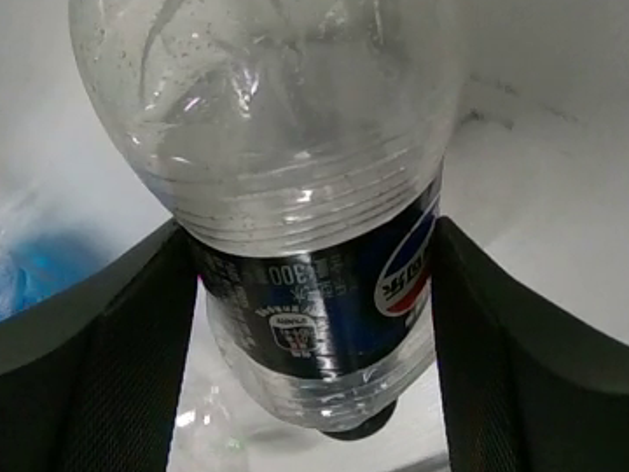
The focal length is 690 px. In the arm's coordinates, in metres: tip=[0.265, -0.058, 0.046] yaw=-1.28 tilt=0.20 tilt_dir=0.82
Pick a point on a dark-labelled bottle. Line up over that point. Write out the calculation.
Dark-labelled bottle: at (275, 72)
Spot straight below the gripper: (315, 228)
Error right in the picture ~ -0.006 m
Error up in the picture ~ 0.043 m
Picture right, in the arm's axes = (cos(yaw), sin(yaw)) = (cos(-1.28), sin(-1.28)) = (0.287, -0.958)
Picture up, in the arm's axes = (-sin(yaw), cos(yaw)) = (0.958, 0.287)
Move = error right * picture right + error up * picture up = -0.006 * (0.287, -0.958) + 0.043 * (0.958, 0.287) = (0.039, 0.018) m
Goal = tip + move = (0.265, -0.058) + (0.039, 0.018) = (0.304, -0.040) m
Distance to move = sqrt(0.039**2 + 0.018**2) = 0.043 m
Lined up already (within 0.02 m)? 0.043 >= 0.02, so no
